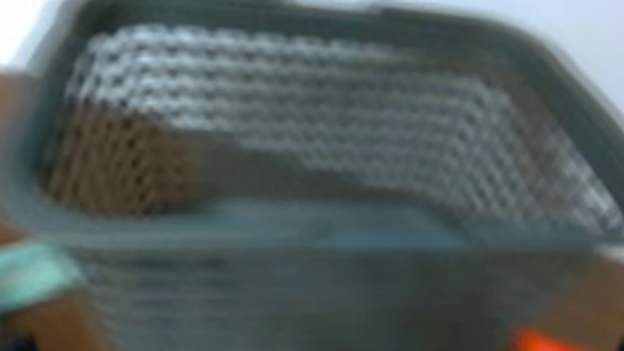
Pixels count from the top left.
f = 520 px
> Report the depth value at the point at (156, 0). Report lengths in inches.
Around 18.8 in
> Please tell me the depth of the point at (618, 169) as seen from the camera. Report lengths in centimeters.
Around 37.6 cm
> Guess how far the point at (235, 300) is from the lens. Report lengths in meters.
Around 0.326 m
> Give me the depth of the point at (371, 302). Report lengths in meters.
Around 0.347 m
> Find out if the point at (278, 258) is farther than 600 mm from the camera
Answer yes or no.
No
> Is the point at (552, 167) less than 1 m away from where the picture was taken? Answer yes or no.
Yes
